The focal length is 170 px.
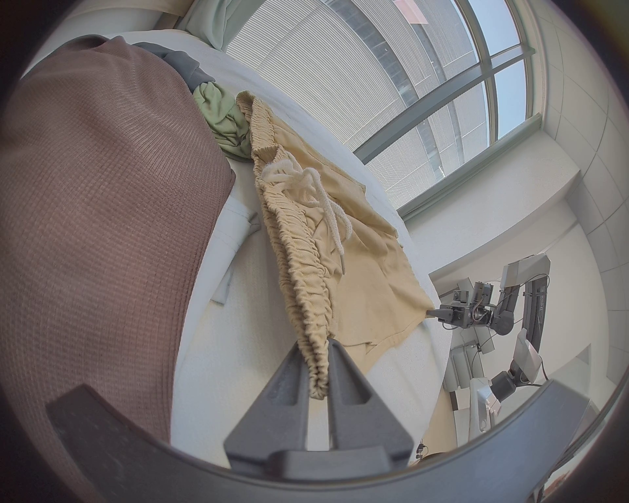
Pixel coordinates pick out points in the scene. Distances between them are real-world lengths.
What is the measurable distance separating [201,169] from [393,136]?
1.565 meters

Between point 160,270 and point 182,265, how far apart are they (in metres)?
0.013

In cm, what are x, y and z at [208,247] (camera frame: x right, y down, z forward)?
(-6.5, -0.3, 9.4)

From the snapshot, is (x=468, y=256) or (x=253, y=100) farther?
(x=468, y=256)

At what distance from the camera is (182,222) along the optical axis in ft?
0.251

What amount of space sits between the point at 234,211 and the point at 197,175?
0.130 ft

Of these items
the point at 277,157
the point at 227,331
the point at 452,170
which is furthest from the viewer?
the point at 452,170

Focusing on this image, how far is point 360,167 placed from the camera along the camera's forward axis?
1.006 meters

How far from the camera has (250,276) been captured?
12.0 centimetres

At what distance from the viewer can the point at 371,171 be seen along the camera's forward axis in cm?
148.7

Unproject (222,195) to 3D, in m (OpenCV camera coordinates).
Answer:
(-0.070, -0.042, 0.115)

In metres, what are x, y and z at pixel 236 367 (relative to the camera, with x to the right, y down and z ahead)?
(-0.045, 0.067, 0.081)

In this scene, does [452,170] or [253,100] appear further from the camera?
[452,170]

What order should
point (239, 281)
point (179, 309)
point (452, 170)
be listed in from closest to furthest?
1. point (179, 309)
2. point (239, 281)
3. point (452, 170)

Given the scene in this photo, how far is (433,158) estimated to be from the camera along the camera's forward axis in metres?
1.395

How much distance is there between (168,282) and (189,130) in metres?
0.122

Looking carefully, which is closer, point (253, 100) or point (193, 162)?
point (193, 162)

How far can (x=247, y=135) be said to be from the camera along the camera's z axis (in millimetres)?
172

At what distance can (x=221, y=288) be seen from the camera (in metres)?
0.098

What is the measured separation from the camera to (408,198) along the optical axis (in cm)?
185.5

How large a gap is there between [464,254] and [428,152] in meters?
1.167

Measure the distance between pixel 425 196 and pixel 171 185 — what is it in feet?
7.308

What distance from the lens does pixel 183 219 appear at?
0.254 feet
